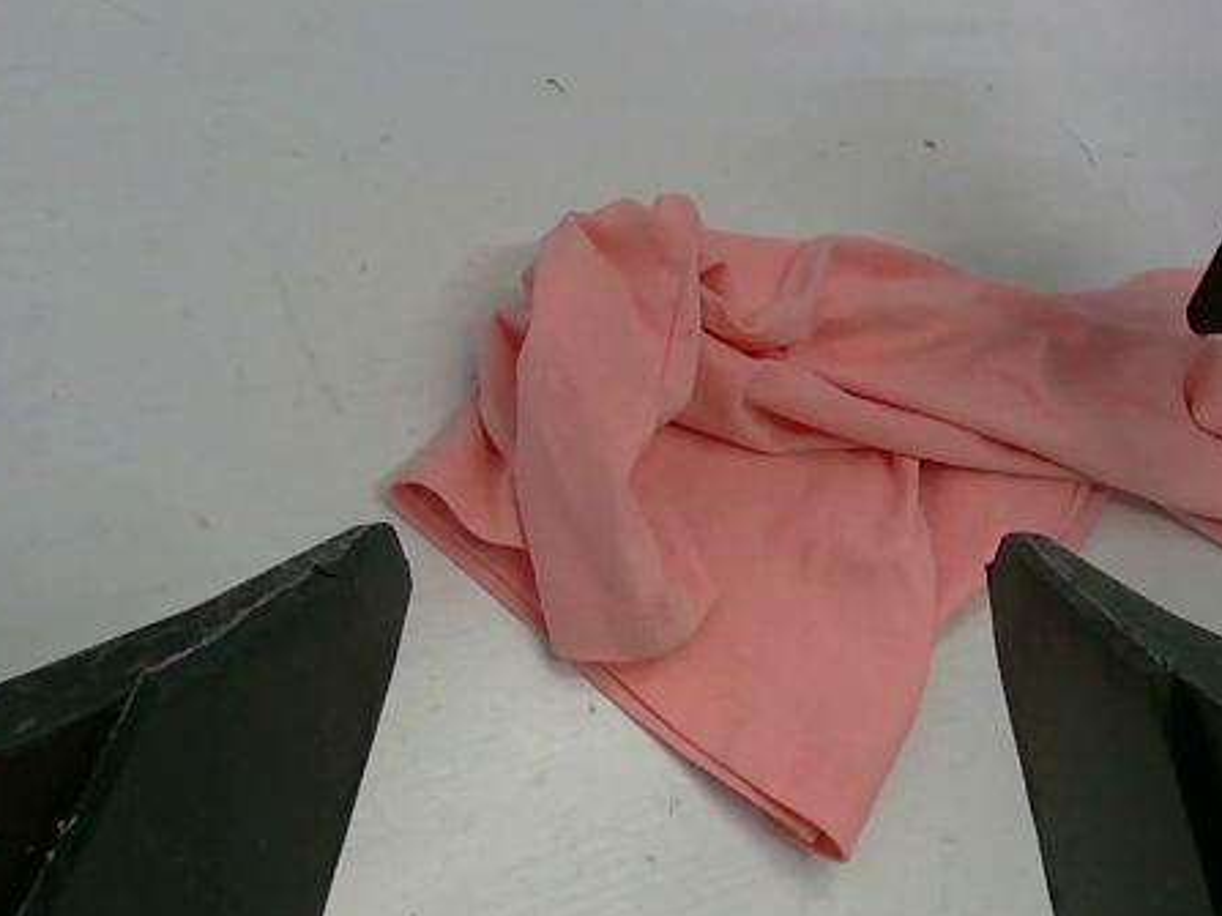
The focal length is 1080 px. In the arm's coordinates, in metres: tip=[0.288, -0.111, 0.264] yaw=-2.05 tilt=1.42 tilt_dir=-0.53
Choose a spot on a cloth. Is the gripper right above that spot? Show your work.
Cloth: pixel (736, 466)
Where the gripper would land: (441, 841)
Gap right in the picture ~ 0.096 m
Gap up in the picture ~ 0.150 m
Picture right, in the arm's axes = (cos(yaw), sin(yaw)) = (cos(-2.05), sin(-2.05)) = (-0.461, -0.887)
Picture up, in the arm's axes = (-sin(yaw), cos(yaw)) = (0.887, -0.461)
Move = gap right * picture right + gap up * picture up = 0.096 * (-0.461, -0.887) + 0.150 * (0.887, -0.461) = (0.089, -0.154) m
Target = tip + move = (0.288, -0.111) + (0.089, -0.154) = (0.377, -0.265) m
Length of the move = sqrt(0.089**2 + (-0.154)**2) = 0.178 m
Lined up (within 0.02 m)? 0.178 >= 0.02, so no
